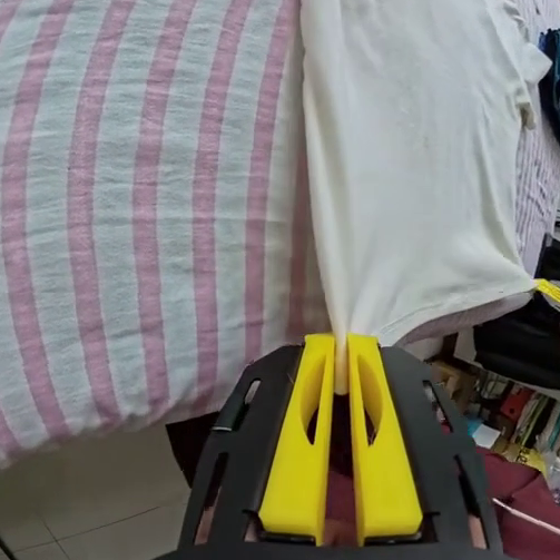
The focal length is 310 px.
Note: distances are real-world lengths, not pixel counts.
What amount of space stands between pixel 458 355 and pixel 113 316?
105.57 inches

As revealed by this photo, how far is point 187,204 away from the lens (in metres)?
0.241

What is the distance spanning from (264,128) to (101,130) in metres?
0.131

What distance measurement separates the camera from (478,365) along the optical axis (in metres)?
2.168

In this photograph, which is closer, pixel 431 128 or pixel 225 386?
pixel 225 386

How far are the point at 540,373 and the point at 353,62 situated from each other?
2187 millimetres

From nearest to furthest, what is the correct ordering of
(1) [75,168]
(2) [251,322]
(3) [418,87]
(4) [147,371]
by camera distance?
(1) [75,168]
(4) [147,371]
(2) [251,322]
(3) [418,87]

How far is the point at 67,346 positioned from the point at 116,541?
1343mm

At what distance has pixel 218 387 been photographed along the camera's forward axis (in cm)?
28.5

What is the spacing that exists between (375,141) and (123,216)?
10.38 inches

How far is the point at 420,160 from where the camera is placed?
1.250ft

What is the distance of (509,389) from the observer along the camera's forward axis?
2065 mm

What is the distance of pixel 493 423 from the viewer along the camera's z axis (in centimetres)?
208.5

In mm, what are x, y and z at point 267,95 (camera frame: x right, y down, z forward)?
(-15, -162, 256)

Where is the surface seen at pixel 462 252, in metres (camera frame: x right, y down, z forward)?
(0.300, -0.056, 0.468)

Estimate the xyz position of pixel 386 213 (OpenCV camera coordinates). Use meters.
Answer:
(0.123, -0.082, 0.355)

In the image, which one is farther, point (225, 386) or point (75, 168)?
point (225, 386)

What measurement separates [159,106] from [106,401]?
22.5cm

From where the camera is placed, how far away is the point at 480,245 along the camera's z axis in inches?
19.66

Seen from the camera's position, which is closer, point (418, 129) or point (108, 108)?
point (108, 108)

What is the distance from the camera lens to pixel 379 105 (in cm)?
32.0

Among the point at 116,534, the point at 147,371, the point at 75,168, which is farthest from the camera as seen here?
the point at 116,534

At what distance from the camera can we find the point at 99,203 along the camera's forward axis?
0.201m
